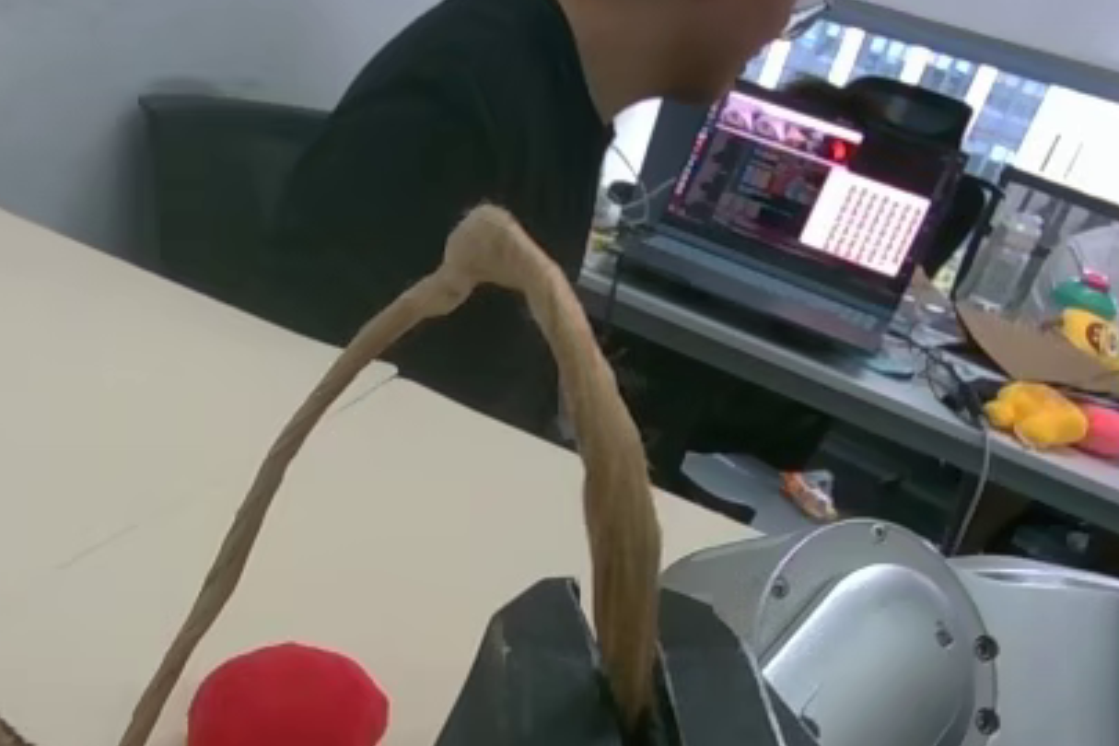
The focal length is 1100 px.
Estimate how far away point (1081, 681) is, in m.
0.24
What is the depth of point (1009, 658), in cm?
23.4
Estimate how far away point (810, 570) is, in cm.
21.7
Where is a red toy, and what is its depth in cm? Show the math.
Position in the image: (288, 719)
Opposite edges: (188, 717), (377, 740)
Size in the image = sqrt((377 - 188)**2 + (740 - 717)**2) = 190 px
Physical size ~ 6.3 cm
Distance = focal length * physical size / size in the image = 1100 * 6.3 / 190 = 36.5 cm
